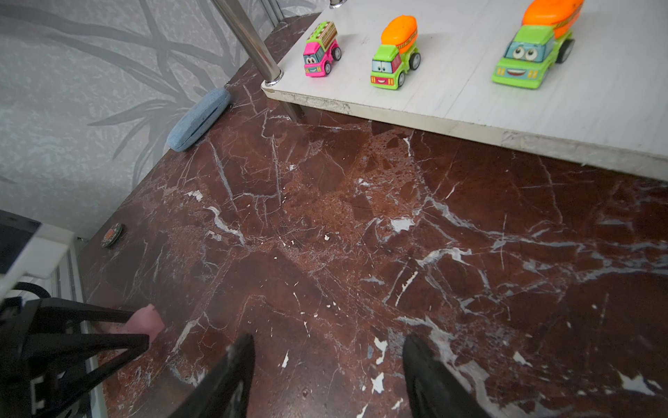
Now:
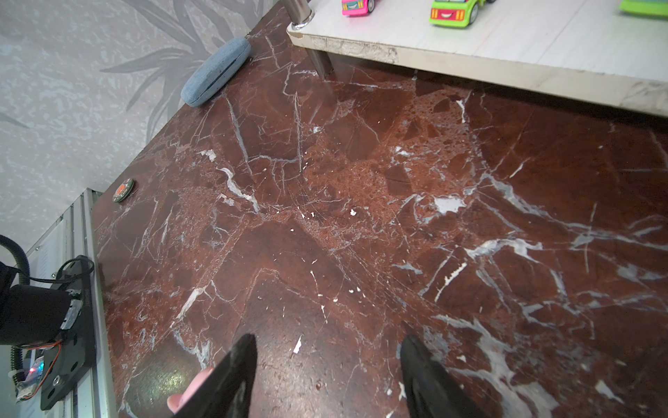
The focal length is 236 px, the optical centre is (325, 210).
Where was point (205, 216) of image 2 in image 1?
[194, 253]
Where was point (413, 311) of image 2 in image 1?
[379, 316]
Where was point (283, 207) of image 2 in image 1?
[266, 238]
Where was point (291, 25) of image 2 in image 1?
[265, 83]
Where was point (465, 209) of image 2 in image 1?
[414, 227]
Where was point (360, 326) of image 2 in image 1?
[337, 335]
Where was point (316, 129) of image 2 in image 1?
[292, 166]
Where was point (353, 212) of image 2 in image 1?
[326, 237]
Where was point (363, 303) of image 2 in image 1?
[339, 315]
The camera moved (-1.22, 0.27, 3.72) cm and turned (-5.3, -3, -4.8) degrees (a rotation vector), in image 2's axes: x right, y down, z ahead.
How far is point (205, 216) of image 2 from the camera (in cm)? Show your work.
Match in image 1: (194, 253)
Lens distortion: small
Corrected for the turn = (194, 253) rotated by (5.3, 3, 4.8) degrees = (209, 220)
Parallax in x = 209 - 205 = 4 px, too small to triangulate
Depth by eye ≈ 30.7 cm
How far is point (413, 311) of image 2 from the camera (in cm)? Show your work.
Match in image 1: (379, 316)
Lens distortion: small
Corrected for the turn = (379, 316) rotated by (5.3, 3, 4.8) degrees = (382, 296)
Parallax in x = 382 - 413 = -31 px
Pixels from centre = 382 - 325 = 57 px
Depth = (focal length * move right - pixels from centre * move ahead) / parallax = (236 * (-1.22) - 57 * 3.72) / (-31) = (-287.92 - 212.04) / (-31) = -499.96 / (-31) = 16.1 cm
